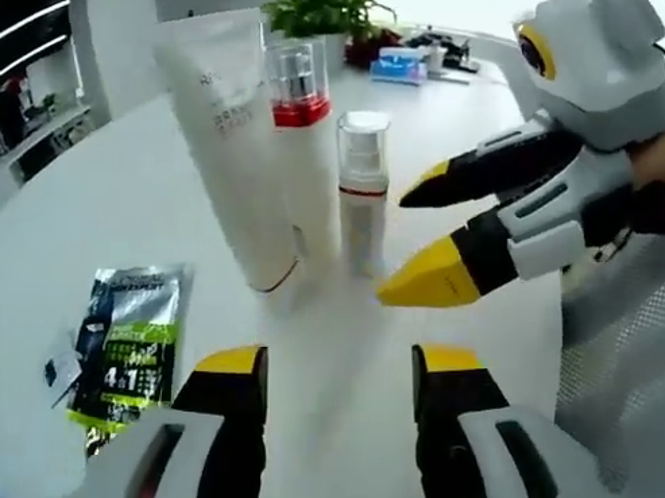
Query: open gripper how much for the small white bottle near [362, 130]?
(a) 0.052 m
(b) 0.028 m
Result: b
